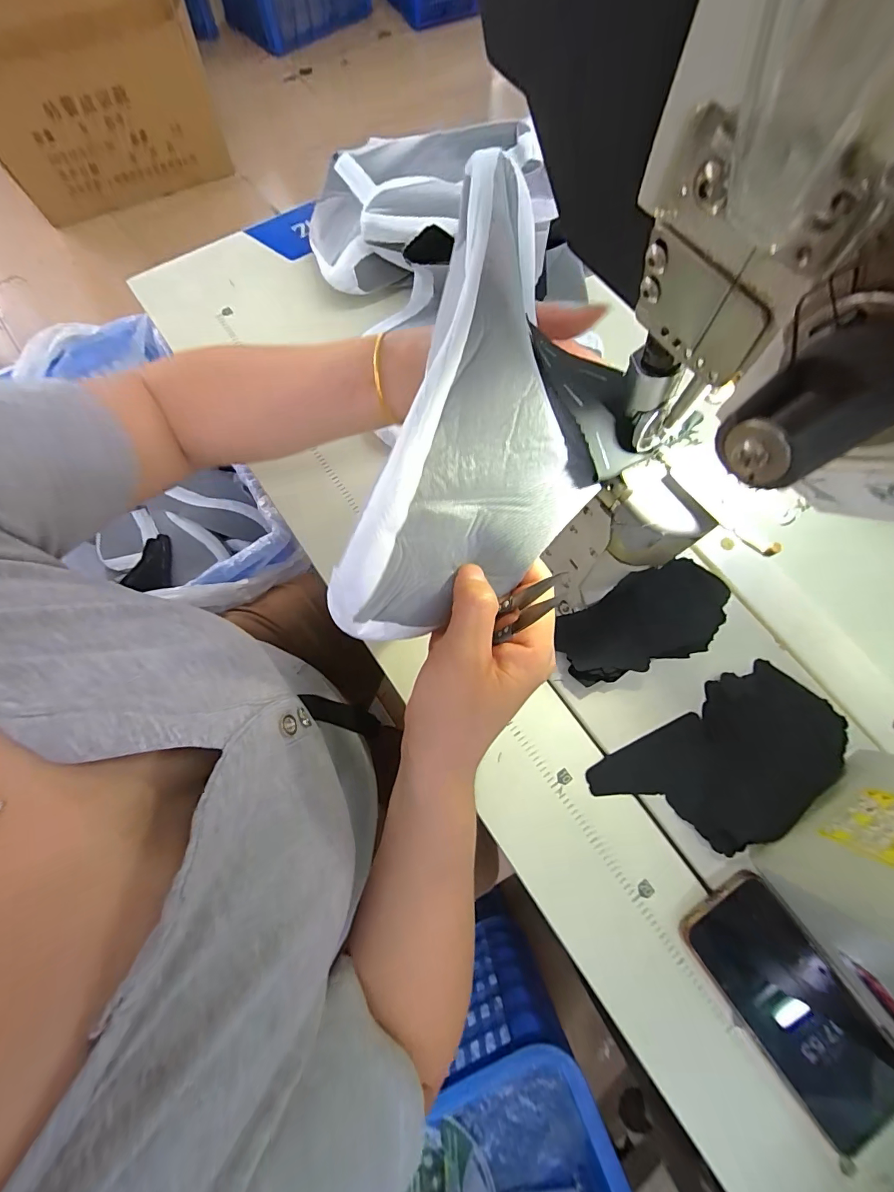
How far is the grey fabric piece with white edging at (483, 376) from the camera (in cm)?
19.8
